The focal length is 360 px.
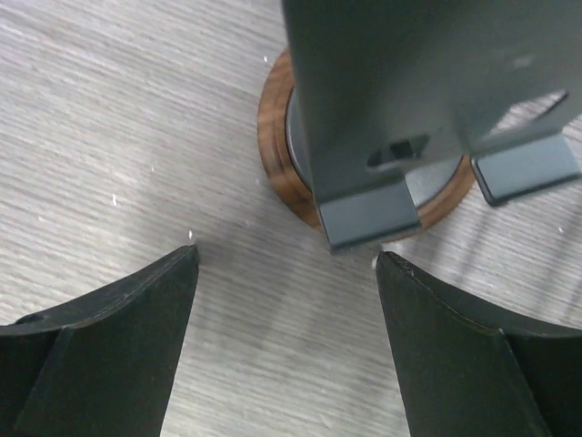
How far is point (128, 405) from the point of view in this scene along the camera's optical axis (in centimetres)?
9.1

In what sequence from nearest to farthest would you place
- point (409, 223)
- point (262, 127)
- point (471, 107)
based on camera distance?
point (471, 107) → point (409, 223) → point (262, 127)

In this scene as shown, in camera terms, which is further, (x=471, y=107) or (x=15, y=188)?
(x=15, y=188)

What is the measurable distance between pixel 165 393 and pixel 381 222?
0.090m

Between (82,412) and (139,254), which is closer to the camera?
(82,412)

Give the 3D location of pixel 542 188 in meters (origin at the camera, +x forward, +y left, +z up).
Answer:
(0.090, -0.064, 0.007)

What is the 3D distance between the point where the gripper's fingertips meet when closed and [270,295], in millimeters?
17

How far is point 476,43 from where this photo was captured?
47 millimetres

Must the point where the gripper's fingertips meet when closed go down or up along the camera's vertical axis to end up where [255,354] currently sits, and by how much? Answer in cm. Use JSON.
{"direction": "down", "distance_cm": 4.2}

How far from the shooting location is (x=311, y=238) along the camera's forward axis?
0.152 m

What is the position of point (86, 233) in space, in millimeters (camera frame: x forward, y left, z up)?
(150, 87, -6)

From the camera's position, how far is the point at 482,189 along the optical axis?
0.301ft

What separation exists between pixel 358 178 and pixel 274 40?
3.48 inches

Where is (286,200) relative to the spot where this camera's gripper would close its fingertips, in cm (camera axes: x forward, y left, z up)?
(-0.5, -0.1, 2.5)

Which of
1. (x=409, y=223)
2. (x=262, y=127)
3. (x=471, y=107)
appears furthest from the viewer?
(x=262, y=127)

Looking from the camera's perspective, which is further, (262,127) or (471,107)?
(262,127)

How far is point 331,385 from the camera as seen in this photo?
0.523 feet

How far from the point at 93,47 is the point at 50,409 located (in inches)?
5.24

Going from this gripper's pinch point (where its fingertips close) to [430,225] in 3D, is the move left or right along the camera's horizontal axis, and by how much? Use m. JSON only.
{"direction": "right", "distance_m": 0.060}

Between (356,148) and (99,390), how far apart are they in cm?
7.5

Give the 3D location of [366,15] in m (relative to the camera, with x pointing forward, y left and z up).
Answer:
(0.038, -0.008, 0.022)

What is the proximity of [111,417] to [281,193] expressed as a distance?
9.2 centimetres

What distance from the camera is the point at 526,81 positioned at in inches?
2.37

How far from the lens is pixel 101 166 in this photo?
0.147 meters

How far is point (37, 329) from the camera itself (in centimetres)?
6.4

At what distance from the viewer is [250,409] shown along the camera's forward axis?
0.526 feet
